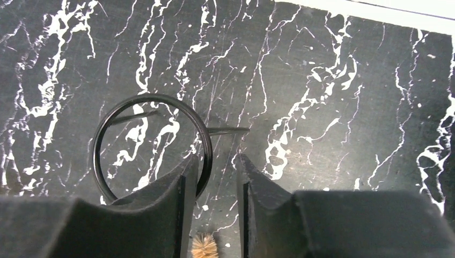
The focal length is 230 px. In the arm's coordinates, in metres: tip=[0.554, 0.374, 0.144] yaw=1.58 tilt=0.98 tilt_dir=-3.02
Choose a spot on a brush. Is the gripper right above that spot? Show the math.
Brush: pixel (204, 241)
Spot straight below the gripper: (236, 156)
Gap right in the image: about -0.035 m
Gap up in the image: about -0.090 m
Image right, in the arm's axes = (cos(yaw), sin(yaw)) = (cos(1.58), sin(1.58)) = (-0.009, 1.000)
Image up, in the arm's axes = (-sin(yaw), cos(yaw)) = (-1.000, -0.009)
Move = gap right * image right + gap up * image up = -0.035 * (-0.009, 1.000) + (-0.090) * (-1.000, -0.009) = (0.090, -0.034) m
Goal = tip + move = (0.554, 0.374) + (0.090, -0.034) = (0.644, 0.340) m
Distance to move = sqrt(0.090^2 + (-0.034)^2) = 0.096 m
Lined up (within 0.02 m)? 0.096 >= 0.02, so no
